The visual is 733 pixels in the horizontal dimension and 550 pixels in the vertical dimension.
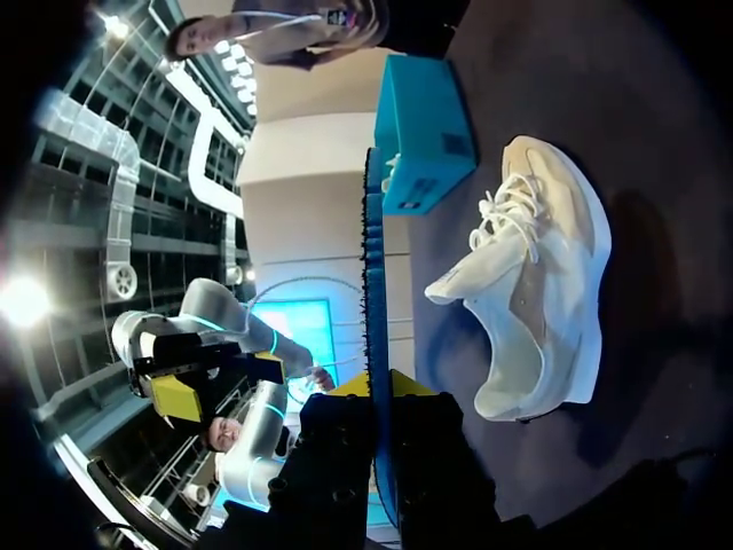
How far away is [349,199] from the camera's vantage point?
1735mm

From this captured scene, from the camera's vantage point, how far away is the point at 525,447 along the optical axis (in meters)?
0.247

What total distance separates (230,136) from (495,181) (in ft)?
24.154

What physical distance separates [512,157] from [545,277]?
0.428 ft

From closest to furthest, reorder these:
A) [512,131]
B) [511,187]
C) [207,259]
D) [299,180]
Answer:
1. [511,187]
2. [512,131]
3. [299,180]
4. [207,259]

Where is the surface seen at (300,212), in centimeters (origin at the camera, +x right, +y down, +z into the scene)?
(-62.4, -53.0, 172.0)

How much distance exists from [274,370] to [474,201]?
0.410 m

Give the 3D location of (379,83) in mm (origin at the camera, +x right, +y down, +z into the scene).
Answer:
(-24, -1780, 1620)

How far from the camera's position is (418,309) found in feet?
2.867

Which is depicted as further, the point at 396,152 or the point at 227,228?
the point at 227,228

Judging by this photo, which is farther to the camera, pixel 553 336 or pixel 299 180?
pixel 299 180

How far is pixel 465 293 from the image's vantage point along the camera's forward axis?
15.5cm

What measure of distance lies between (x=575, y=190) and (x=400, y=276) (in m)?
1.867

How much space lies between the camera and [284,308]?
164.1 centimetres

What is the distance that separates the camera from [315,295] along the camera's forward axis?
6.397 feet

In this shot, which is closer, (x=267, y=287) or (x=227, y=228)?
(x=267, y=287)

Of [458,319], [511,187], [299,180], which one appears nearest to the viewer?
[511,187]

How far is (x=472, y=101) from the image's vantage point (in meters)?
0.329

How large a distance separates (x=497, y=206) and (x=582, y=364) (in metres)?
0.171

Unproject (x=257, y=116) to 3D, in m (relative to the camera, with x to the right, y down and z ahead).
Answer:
(-1.142, -1.512, 1.598)

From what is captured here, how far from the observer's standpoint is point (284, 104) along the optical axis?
1.603 metres

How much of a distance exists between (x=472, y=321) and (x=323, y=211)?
5.129 feet

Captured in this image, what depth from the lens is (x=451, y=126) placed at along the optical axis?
1.182ft
